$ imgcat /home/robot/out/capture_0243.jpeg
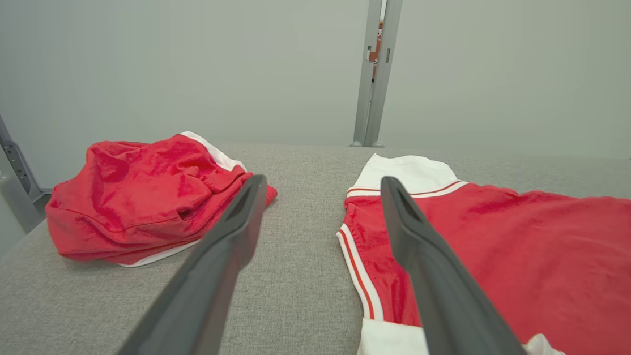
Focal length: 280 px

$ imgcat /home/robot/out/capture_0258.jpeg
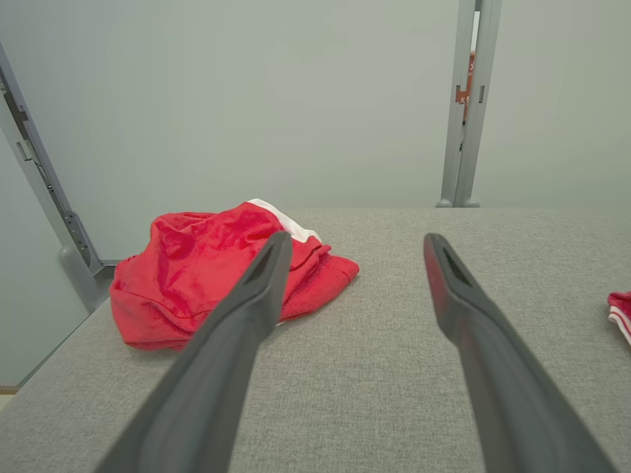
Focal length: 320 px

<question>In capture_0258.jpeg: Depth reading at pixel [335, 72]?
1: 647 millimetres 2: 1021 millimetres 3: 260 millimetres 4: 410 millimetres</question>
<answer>1</answer>
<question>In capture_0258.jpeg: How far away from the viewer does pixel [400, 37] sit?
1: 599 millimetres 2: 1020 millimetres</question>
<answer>1</answer>
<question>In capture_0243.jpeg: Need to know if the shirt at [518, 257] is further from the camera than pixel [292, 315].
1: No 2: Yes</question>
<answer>2</answer>
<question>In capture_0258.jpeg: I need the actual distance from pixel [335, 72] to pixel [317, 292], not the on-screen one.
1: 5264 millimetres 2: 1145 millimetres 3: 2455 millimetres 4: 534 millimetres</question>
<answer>4</answer>
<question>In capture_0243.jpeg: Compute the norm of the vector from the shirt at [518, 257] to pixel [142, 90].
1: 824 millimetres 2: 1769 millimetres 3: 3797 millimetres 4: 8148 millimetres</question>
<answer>1</answer>
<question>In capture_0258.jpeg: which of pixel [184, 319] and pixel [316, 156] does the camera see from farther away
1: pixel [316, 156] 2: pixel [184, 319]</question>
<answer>1</answer>
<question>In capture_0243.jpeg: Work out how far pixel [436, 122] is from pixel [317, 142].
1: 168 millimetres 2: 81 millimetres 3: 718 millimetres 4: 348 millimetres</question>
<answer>4</answer>
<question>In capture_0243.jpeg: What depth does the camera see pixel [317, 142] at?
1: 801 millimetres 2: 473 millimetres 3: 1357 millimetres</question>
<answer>1</answer>
